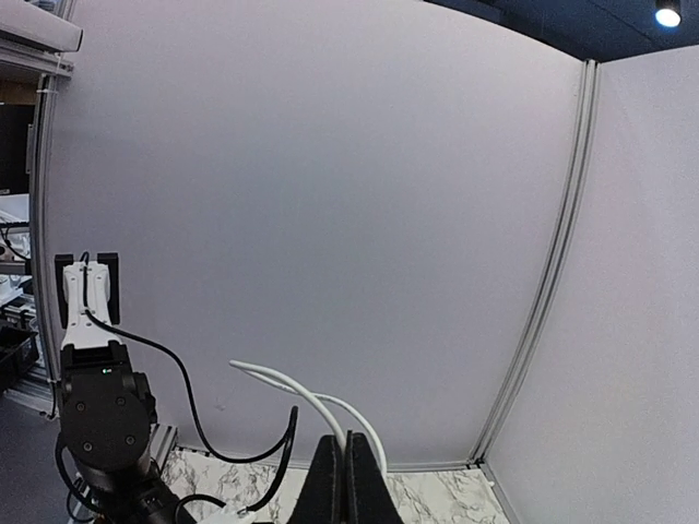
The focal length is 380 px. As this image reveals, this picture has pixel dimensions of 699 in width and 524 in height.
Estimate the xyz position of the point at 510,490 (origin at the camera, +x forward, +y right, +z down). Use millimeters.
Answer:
(678, 383, 522)

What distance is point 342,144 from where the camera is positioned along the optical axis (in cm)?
61.0

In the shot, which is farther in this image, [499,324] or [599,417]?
[499,324]

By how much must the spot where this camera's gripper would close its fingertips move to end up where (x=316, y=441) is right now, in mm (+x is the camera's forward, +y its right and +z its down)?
(665, -55, 348)

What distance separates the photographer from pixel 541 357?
71.3 centimetres

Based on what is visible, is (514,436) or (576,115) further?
(514,436)

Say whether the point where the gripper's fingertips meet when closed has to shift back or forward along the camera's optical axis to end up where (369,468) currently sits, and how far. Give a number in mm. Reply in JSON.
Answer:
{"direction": "back", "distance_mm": 20}

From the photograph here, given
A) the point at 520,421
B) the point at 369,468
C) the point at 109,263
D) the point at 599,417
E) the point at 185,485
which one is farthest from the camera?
the point at 520,421

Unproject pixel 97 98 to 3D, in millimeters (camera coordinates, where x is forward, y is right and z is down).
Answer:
(532, -432, -285)

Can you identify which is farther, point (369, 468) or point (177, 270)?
point (177, 270)

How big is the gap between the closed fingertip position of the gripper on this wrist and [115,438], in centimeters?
16.2

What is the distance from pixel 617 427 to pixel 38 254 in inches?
42.95

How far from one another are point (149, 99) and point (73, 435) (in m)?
0.56

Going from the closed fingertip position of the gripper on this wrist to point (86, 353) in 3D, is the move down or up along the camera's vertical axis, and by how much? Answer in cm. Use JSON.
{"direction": "down", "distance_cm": 3.3}

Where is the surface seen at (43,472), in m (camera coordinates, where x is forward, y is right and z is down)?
(0.479, -0.568, 0.407)

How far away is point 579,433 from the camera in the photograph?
540mm

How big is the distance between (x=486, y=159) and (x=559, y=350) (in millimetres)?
408

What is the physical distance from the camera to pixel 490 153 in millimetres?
642

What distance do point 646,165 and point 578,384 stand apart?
0.41 metres

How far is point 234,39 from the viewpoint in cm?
53.9

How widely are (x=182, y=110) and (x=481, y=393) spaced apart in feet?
2.76

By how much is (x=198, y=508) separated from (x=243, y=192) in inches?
22.49

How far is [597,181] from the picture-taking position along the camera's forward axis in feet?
2.00

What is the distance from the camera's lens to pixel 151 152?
573 millimetres

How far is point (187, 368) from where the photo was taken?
68.7cm

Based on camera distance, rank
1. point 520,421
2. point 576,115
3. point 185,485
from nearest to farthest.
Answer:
point 185,485, point 576,115, point 520,421

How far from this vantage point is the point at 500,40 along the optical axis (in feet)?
1.91
